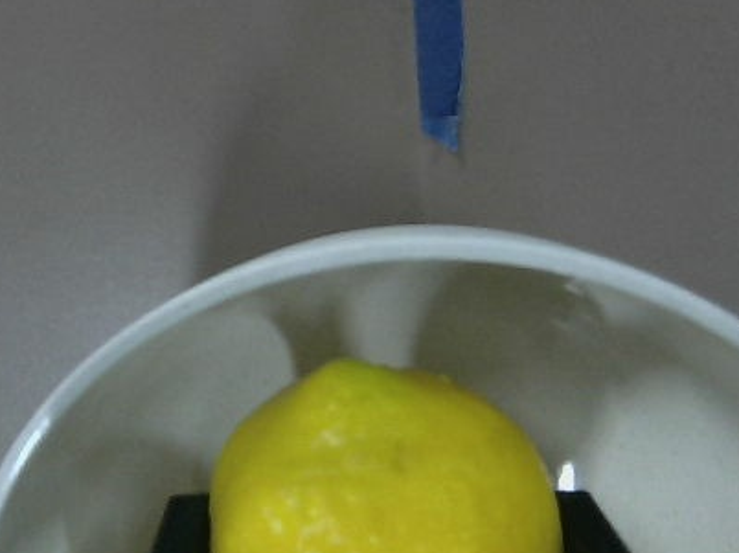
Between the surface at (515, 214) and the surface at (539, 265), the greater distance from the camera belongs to the surface at (515, 214).
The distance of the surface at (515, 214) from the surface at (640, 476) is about 62 millimeters.
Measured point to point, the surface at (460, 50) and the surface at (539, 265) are 73 millimeters apart.
